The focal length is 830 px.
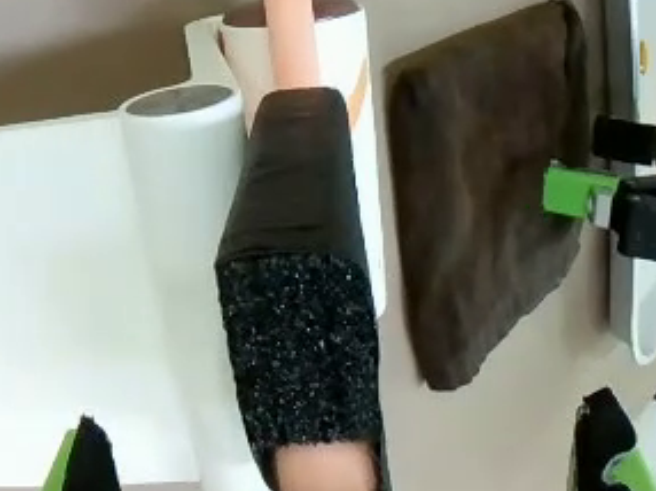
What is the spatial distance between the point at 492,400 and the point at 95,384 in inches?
12.42

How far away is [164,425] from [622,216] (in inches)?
9.97

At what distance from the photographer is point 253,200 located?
0.121m

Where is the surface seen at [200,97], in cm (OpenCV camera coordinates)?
(-2.6, -3.0, 16.7)

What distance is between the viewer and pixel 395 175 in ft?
1.173

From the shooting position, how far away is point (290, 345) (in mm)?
112

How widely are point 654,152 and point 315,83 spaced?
0.309 meters

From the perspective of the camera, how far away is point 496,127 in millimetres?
389

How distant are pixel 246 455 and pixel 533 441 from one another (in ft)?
1.251

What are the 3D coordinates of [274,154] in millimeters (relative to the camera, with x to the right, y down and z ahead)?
(-9, -15, 138)

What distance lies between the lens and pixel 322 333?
0.111 meters

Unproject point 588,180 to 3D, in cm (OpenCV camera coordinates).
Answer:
(12.7, -3.0, 39.3)

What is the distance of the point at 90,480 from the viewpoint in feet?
0.401

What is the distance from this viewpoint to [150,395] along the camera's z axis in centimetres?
20.1

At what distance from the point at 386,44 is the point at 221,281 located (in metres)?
0.244

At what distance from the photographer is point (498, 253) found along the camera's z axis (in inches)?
16.18

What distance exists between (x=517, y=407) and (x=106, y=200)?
0.376 m

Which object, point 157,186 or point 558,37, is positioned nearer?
point 157,186

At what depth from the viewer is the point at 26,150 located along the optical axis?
17.7 centimetres

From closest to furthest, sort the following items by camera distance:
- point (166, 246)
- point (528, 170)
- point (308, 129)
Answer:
1. point (308, 129)
2. point (166, 246)
3. point (528, 170)

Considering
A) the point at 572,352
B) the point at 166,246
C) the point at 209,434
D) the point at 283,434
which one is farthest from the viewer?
the point at 572,352

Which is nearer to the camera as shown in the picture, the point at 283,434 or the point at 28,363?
the point at 283,434

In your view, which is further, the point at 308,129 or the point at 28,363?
the point at 28,363
